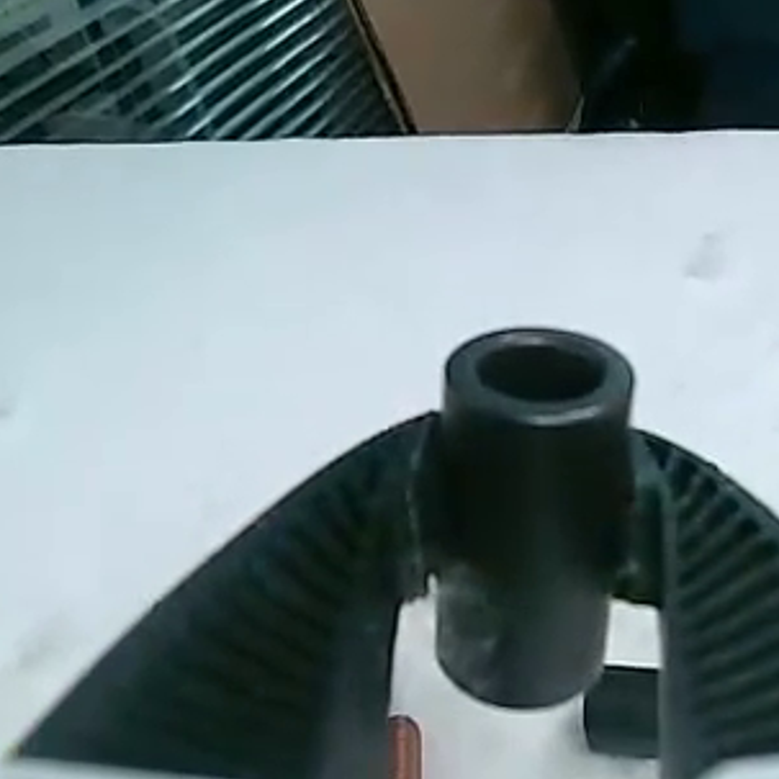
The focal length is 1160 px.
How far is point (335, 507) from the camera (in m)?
0.12
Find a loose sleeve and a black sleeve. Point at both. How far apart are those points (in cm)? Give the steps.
Loose sleeve: at (626, 708), depth ≈ 22.2 cm
Black sleeve: at (530, 510), depth ≈ 11.9 cm
Difference in the image plane ≈ 6.3 cm
Depth difference = 22.2 - 11.9 = 10.3 cm
Straight-line distance = sqrt(difference in the image plane^2 + depth difference^2) = sqrt(6.3^2 + 10.3^2) = 12.1 cm
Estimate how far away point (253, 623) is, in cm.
9.8
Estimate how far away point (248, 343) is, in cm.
35.8
